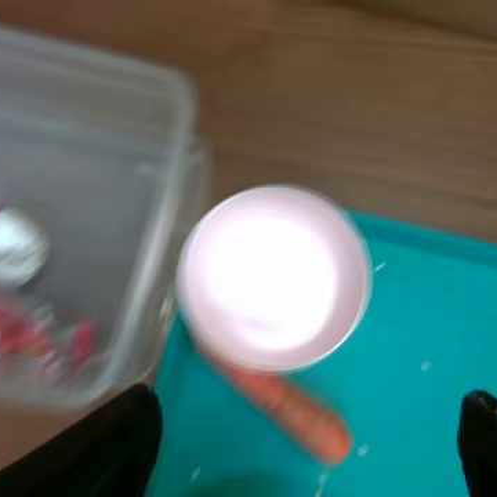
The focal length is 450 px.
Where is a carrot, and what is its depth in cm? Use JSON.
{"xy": [303, 416], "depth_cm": 28.6}
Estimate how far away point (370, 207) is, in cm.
36.0
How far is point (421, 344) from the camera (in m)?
0.333
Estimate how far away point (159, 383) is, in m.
0.294
